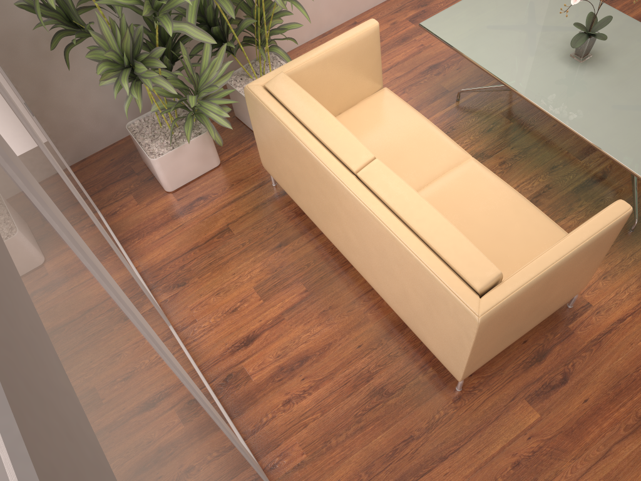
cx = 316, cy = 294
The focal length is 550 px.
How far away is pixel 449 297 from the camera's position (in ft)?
7.20

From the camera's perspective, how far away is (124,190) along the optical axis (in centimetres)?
371

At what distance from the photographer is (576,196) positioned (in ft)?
10.9

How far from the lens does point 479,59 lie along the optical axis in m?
3.19

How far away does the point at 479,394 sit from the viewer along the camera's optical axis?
276 centimetres

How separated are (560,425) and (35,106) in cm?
353

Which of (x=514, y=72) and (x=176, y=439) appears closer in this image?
(x=176, y=439)

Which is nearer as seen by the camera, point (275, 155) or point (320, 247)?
point (275, 155)

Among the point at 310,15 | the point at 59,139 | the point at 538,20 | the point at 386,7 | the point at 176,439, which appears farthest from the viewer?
the point at 386,7

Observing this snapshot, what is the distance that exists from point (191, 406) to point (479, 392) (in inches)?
76.3

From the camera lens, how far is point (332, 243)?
3.32 m

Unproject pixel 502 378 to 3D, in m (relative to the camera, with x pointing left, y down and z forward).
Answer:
(-0.94, 0.43, 2.79)

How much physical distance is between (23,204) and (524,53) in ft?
10.5

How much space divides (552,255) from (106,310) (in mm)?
1882

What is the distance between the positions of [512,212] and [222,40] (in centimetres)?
209

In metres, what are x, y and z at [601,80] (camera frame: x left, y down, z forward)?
(-1.55, -1.16, 3.00)

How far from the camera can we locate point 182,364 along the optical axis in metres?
1.82

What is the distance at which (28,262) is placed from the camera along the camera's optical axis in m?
0.49

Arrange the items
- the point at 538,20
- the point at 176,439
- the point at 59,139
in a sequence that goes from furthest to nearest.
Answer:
the point at 59,139 > the point at 538,20 > the point at 176,439

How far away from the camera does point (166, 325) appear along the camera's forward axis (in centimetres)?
258

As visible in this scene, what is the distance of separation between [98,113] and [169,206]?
2.77 feet

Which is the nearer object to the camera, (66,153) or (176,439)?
(176,439)

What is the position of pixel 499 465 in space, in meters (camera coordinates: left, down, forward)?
(-0.85, 0.80, 2.58)
